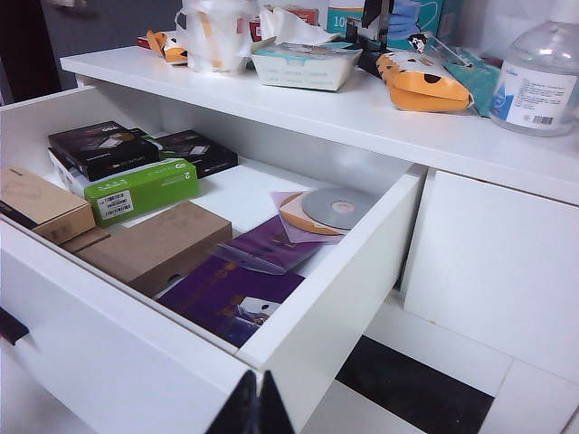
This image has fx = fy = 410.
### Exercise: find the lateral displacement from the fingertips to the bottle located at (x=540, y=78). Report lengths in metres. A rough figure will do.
right: 0.24 metres

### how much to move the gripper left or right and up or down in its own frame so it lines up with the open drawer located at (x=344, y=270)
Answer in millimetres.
right: 42 millimetres, down: 114 millimetres

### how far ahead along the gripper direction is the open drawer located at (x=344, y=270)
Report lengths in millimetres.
180 millimetres

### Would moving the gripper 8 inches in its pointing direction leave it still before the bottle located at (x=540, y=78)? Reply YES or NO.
YES

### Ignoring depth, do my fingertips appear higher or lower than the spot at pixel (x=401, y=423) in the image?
higher

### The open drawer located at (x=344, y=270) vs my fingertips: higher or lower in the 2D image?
higher

